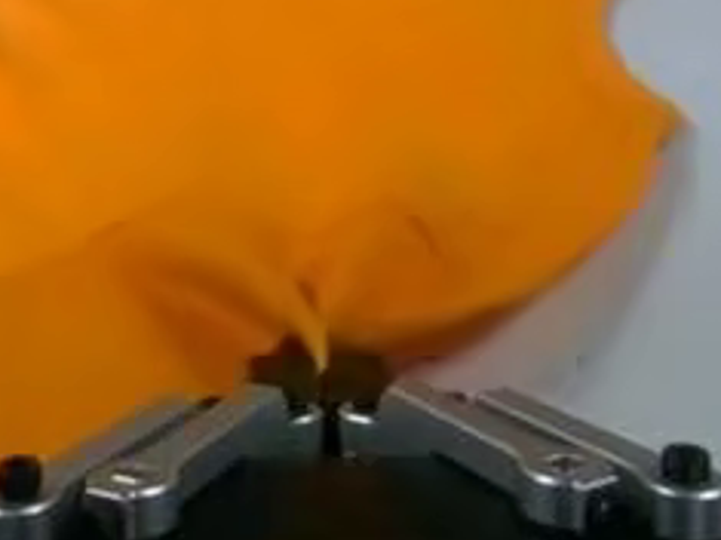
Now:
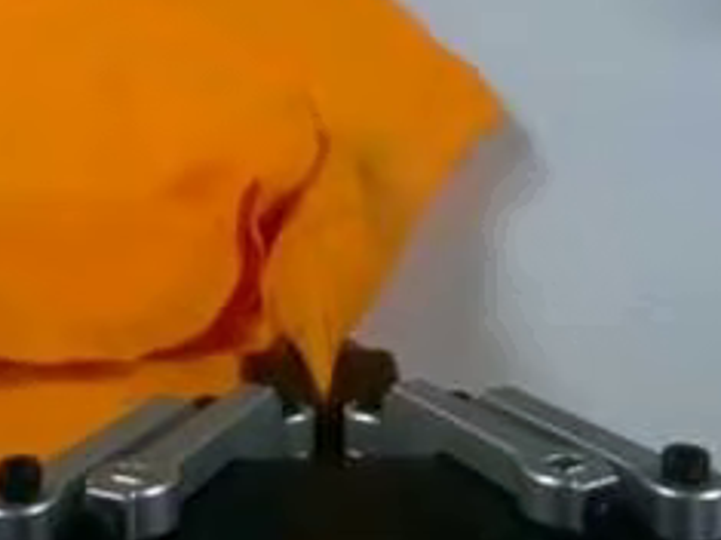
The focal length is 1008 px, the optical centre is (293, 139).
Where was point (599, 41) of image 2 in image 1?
out of view
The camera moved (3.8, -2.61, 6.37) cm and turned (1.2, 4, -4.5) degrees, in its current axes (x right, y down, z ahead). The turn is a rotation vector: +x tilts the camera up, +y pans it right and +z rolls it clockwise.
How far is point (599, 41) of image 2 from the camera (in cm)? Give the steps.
In image 1: out of view, so can't triangulate
Depth by eye: about 43.6 cm
